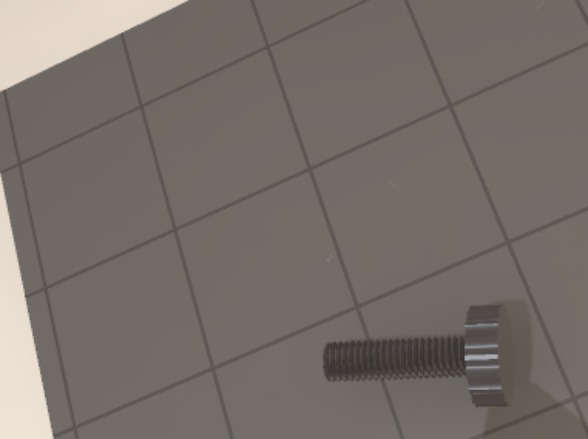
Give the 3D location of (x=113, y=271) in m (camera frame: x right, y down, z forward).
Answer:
(-0.051, 0.015, 0.297)

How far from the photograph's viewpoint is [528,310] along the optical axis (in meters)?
0.25

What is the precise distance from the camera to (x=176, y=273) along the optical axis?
0.29 m

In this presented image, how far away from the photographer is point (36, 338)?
299mm

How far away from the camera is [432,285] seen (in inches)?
10.28

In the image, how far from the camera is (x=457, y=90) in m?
0.28

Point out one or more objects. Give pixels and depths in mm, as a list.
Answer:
- bolt (437, 358): 239 mm

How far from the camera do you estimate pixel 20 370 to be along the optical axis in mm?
300

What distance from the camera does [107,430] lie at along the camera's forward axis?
282mm

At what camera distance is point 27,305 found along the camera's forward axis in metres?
0.30
